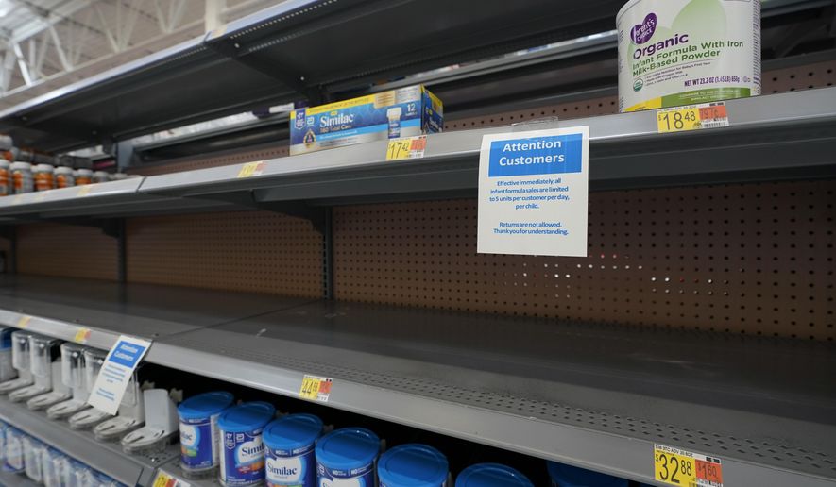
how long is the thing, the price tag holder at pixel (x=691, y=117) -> 7.7 cm
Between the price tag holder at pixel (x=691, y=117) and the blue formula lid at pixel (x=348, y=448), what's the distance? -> 64.0 cm
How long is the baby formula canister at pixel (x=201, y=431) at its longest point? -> 15.8 cm
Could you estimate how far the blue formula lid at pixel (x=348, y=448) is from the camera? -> 67.0 cm
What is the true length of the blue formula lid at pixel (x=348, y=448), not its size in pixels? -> 9.9 cm
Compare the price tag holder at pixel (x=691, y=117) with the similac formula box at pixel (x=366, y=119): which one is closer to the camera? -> the price tag holder
